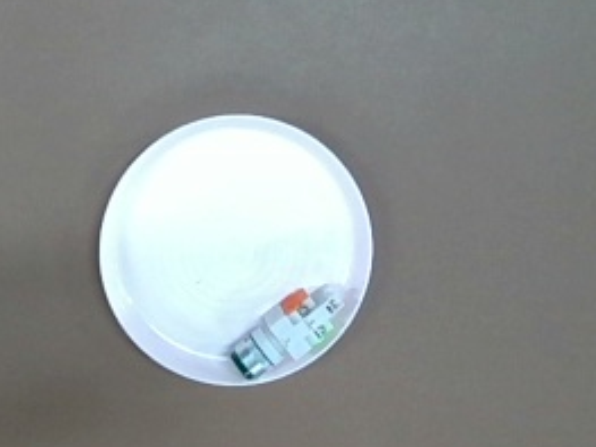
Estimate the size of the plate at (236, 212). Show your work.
Real size ≈ 18.4 cm
Opposite edges: (235, 114), (235, 384)
Size in pixels = 384 - 114 = 270 px
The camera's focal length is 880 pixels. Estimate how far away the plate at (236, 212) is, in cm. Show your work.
Distance = focal length · real size / size in pixels = 880 · 18.4 / 270 = 60.0 cm
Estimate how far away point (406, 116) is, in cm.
59.2
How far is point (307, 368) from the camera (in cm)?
62.6
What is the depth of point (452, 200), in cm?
60.2
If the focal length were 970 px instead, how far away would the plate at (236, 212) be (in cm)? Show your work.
Distance = focal length · real size / size in pixels = 970 · 18.4 / 270 = 66.1 cm
